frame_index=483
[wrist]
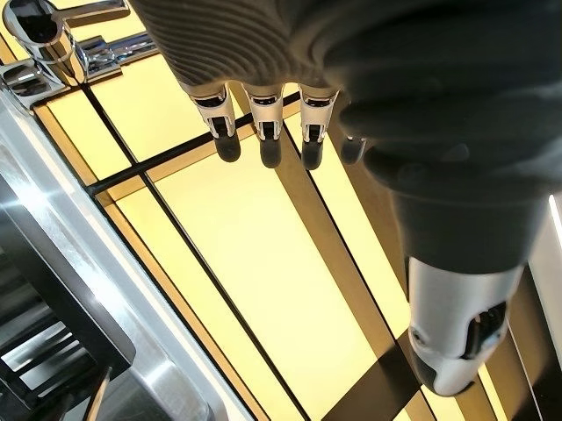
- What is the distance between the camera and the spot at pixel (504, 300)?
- ~6.8 centimetres.
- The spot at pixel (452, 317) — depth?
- ~7.2 centimetres.
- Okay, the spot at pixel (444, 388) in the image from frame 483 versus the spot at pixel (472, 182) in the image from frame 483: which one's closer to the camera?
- The spot at pixel (472, 182) in the image from frame 483.
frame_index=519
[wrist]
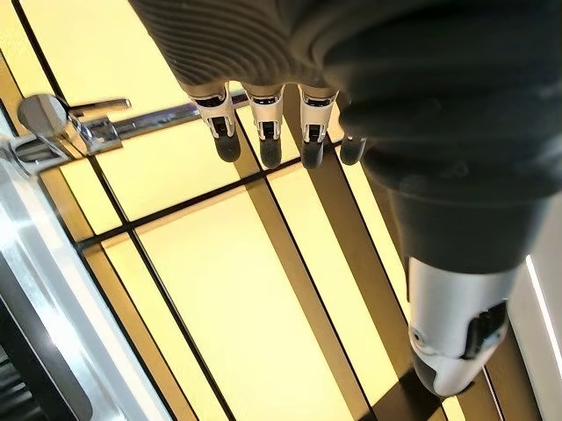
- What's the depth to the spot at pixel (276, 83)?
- ~8.5 centimetres.
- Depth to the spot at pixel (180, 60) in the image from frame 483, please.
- ~7.8 centimetres.
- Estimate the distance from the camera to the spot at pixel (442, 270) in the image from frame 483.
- ~6.5 centimetres.
